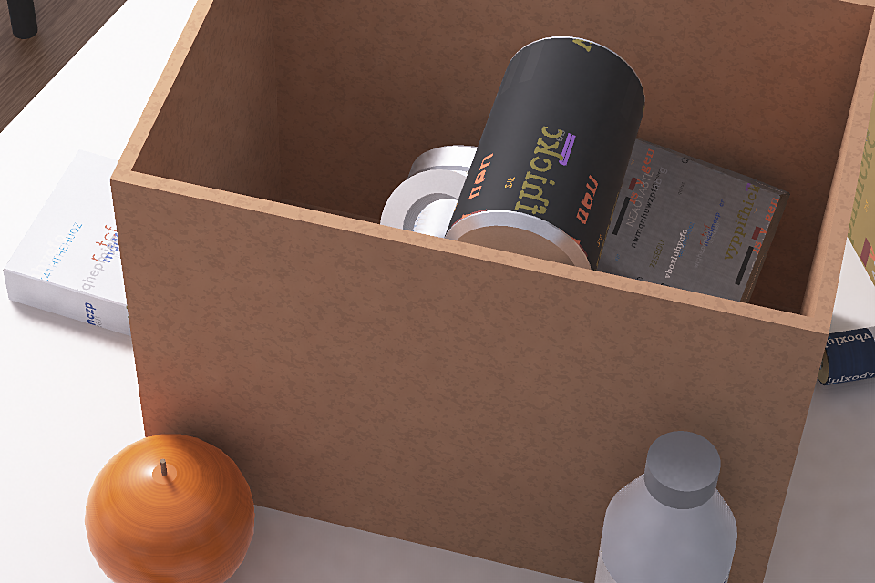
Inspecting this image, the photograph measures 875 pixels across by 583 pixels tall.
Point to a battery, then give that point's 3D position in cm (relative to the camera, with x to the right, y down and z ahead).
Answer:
[849, 356], at (20.9, 3.3, 109.4)

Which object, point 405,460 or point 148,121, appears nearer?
point 148,121

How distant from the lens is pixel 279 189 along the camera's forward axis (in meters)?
1.171

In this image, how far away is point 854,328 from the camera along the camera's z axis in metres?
1.136

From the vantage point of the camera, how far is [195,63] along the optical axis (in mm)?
958

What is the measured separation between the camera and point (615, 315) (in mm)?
876

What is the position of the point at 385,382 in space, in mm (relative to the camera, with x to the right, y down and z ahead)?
(-23, 40, 952)

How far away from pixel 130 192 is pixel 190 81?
0.080 m

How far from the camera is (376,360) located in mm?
941

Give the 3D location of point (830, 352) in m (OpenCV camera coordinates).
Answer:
(0.199, 0.031, 1.093)

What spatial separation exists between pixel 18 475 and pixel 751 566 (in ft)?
1.181

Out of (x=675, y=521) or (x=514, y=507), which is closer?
(x=675, y=521)

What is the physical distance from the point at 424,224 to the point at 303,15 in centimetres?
13.2

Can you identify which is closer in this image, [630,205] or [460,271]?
[460,271]

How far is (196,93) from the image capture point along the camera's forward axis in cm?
97.0

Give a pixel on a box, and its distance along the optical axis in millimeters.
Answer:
(691, 224), 1061 millimeters

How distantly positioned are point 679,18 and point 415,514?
0.868 ft

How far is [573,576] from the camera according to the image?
3.382 ft

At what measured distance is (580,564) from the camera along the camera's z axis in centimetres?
102.2
